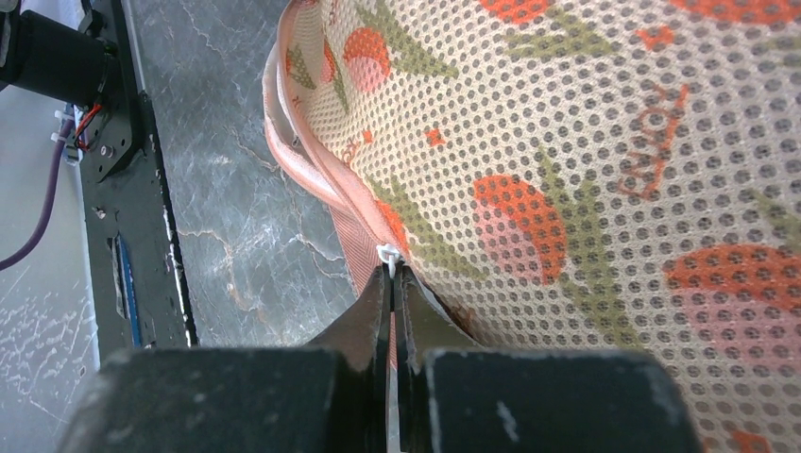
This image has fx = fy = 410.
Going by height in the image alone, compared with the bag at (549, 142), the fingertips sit lower.
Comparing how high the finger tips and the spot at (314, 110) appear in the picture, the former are lower.
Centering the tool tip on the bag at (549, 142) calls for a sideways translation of 40mm to the right.
